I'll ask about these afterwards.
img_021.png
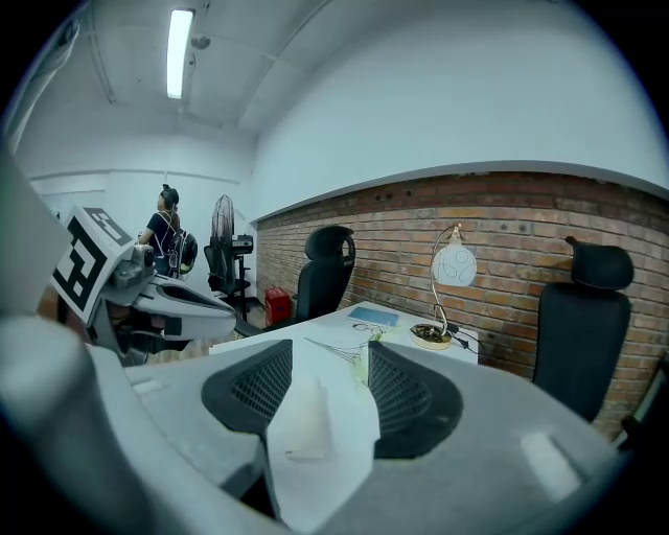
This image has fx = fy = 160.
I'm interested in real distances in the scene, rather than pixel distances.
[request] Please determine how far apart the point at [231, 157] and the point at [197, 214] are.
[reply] They're about 3.8 ft apart.
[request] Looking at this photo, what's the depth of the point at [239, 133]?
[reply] The camera is 7.0 ft from the point at [239, 133].
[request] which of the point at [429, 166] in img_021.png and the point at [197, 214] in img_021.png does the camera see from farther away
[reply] The point at [197, 214] in img_021.png is the more distant one.
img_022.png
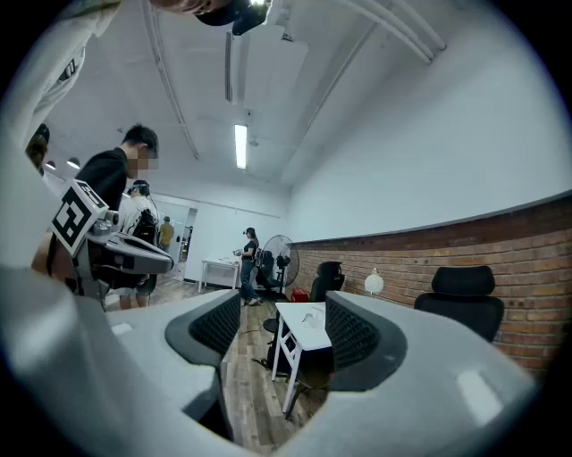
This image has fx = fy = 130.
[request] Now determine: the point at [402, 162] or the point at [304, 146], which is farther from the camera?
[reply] Probably the point at [304, 146].
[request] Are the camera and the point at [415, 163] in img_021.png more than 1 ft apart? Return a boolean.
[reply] true
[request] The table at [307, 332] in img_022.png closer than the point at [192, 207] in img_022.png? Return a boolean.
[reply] true
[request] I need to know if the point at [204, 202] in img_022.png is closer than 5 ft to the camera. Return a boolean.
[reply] false
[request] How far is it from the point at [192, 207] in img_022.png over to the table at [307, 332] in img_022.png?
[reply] Looks like 12.7 ft.
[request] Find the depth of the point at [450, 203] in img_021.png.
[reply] 2.0 ft, roughly.
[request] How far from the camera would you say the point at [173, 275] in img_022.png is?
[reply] About 9.8 ft from the camera.
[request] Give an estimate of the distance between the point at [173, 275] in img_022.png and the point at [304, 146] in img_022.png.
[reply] Straight line: 14.5 ft.
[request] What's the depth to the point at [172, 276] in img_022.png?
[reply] It's roughly 9.7 ft from the lens.
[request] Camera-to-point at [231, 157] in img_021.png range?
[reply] About 7.1 ft from the camera.
